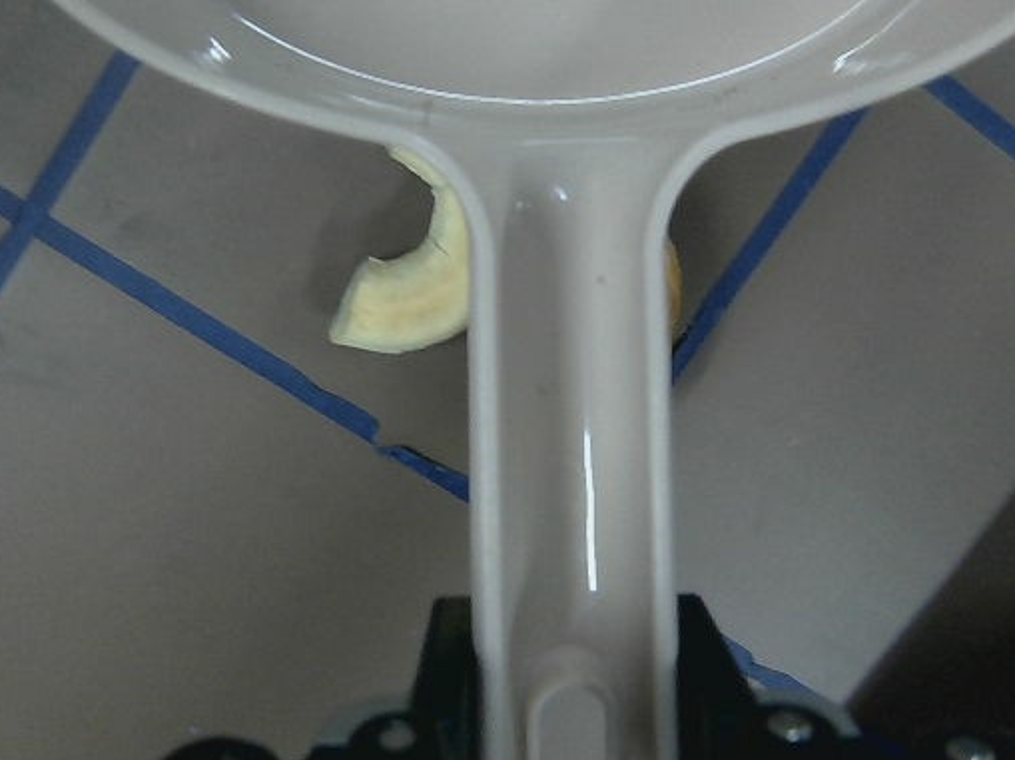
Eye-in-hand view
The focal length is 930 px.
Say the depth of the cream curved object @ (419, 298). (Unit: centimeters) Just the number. 34.6
